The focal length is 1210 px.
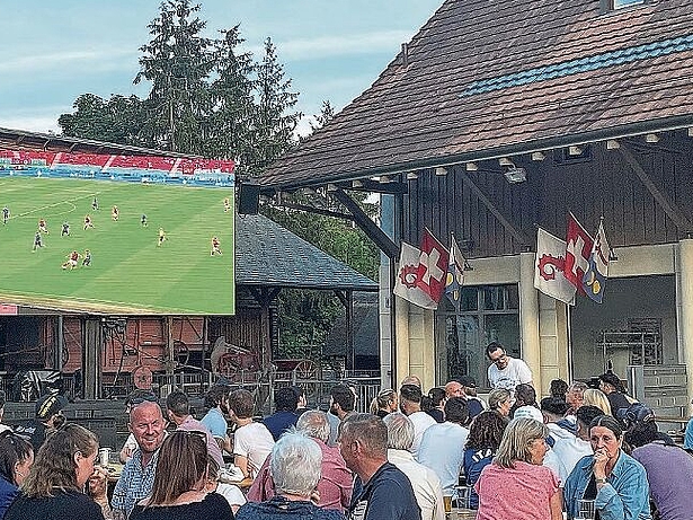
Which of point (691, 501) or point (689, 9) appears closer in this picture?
point (691, 501)

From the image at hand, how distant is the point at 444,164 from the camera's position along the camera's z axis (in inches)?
640

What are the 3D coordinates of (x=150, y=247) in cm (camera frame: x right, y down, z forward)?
(-361, -23, 2218)

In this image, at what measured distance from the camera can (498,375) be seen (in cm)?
1446

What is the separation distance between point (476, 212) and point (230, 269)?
5990 millimetres

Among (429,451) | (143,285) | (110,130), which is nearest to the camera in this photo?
(429,451)

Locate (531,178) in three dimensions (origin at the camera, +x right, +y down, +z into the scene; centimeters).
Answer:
(263, -116, 1729)

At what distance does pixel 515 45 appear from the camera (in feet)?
60.3

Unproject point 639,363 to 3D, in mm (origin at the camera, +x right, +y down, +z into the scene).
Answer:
(4313, 1526, 17868)

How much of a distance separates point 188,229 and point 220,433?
1134 cm

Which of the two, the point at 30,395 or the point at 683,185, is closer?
the point at 683,185

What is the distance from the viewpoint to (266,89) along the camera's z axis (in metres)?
54.2

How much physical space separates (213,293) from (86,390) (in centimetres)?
527

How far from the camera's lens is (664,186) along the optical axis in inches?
616

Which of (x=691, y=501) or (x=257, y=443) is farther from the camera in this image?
(x=257, y=443)

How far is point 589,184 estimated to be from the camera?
16580 mm

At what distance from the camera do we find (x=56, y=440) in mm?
6182

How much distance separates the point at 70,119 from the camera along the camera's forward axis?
53355 millimetres

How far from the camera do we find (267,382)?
2436 cm

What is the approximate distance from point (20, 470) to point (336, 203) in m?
14.4

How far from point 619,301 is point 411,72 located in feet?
16.5

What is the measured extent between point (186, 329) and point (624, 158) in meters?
16.7

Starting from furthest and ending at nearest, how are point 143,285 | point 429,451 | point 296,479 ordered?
point 143,285
point 429,451
point 296,479
